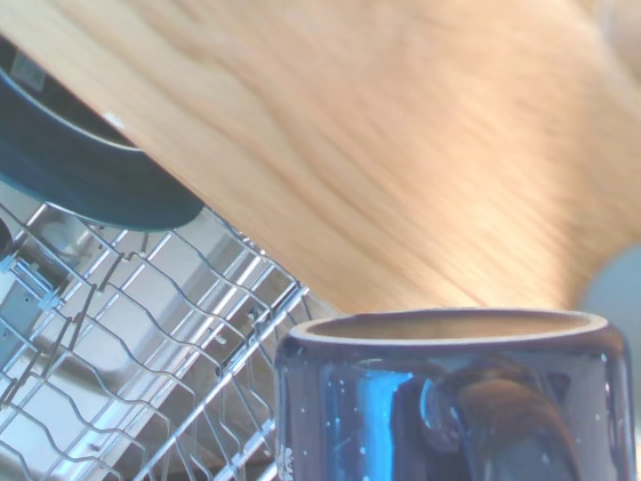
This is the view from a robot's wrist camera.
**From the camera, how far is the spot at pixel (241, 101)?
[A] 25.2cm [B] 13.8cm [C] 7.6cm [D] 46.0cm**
A

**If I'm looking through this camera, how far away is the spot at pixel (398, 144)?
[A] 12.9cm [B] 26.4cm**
B

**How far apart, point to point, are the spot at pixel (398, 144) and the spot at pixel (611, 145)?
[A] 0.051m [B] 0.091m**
B

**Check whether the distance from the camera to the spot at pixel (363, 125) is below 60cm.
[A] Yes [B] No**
A

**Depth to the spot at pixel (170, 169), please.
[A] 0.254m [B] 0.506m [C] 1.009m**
A

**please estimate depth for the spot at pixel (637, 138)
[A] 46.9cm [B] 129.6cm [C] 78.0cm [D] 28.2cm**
D

